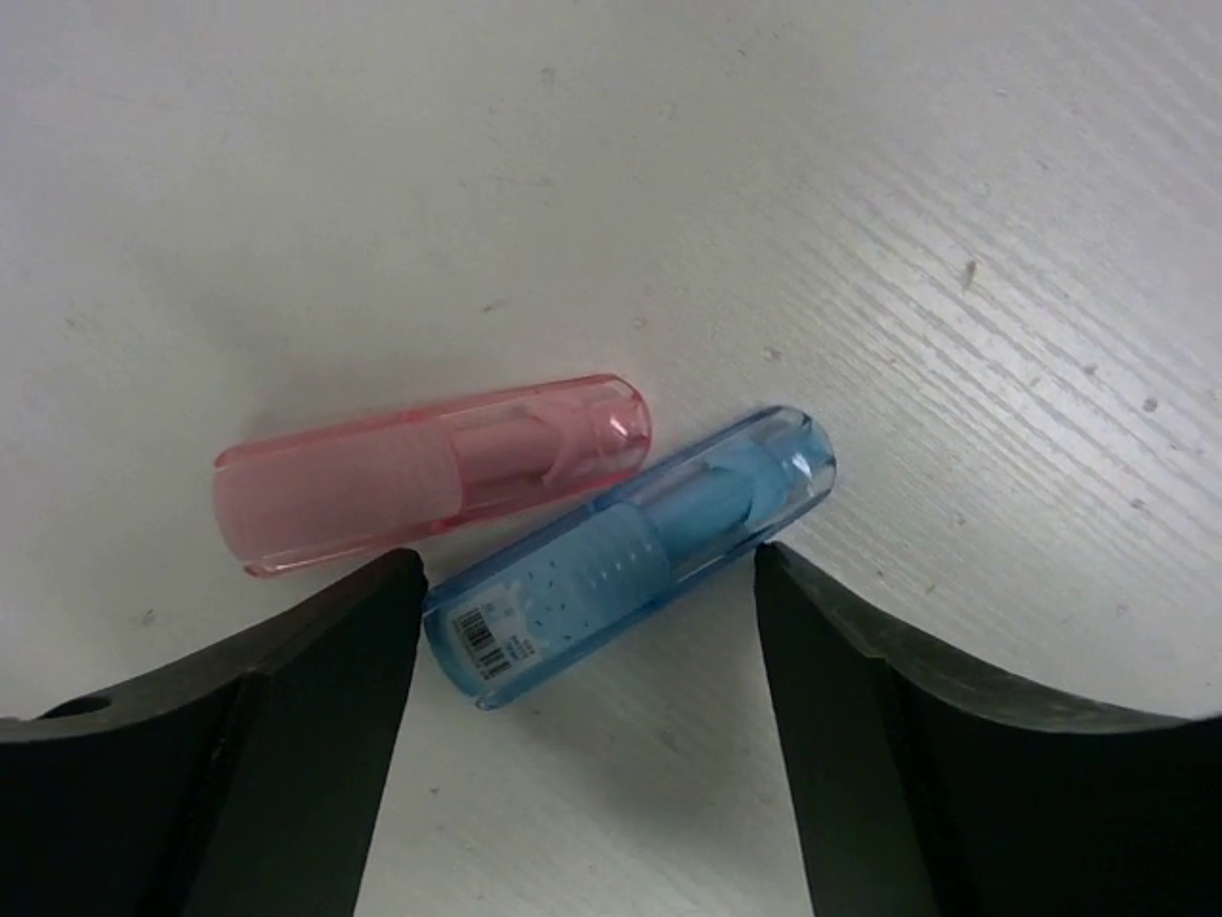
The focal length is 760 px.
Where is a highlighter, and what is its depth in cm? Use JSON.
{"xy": [537, 606], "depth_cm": 13.8}
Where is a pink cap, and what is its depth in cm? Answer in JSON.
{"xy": [379, 482], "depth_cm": 14.1}
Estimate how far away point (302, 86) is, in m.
0.146
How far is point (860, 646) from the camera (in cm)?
9.2
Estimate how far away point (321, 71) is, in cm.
14.6
